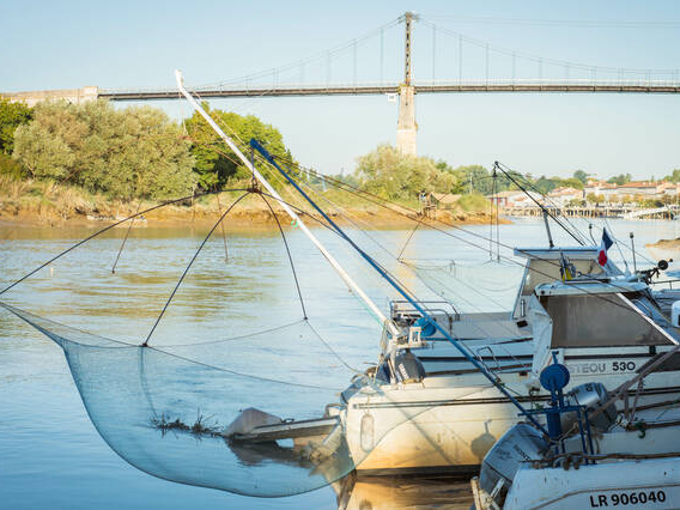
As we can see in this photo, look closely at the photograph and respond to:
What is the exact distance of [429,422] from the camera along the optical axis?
8923mm

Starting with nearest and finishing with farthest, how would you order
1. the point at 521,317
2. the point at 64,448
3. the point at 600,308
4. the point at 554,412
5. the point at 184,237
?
the point at 554,412, the point at 600,308, the point at 64,448, the point at 521,317, the point at 184,237

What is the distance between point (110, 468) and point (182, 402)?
4.91ft

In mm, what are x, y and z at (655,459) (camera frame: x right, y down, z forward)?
(2313, 1497, 6312)

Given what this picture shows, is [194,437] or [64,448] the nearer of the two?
[194,437]

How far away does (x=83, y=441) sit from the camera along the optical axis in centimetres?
1080

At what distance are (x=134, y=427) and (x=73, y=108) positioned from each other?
64.0m

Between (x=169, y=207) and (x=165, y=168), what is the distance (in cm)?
3322

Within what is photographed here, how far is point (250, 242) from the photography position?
53.4 metres

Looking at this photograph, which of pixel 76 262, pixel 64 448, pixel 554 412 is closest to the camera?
pixel 554 412

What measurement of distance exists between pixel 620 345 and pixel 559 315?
717 mm

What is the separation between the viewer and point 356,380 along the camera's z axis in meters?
10.2

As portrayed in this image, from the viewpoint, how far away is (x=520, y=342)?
35.9ft

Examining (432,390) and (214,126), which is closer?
(432,390)

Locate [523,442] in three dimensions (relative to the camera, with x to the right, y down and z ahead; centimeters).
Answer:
(153, 156, 721)

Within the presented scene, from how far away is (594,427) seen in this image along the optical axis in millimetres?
7340

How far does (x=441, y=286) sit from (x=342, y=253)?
80.7 feet

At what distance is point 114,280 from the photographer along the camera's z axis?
2981 cm

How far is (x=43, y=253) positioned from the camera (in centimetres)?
3841

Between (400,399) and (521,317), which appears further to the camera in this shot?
(521,317)

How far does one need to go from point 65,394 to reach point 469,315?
620 centimetres

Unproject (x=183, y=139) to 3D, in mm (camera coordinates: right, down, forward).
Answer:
(-1934, -1431, 10825)

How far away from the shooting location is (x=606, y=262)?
42.7ft
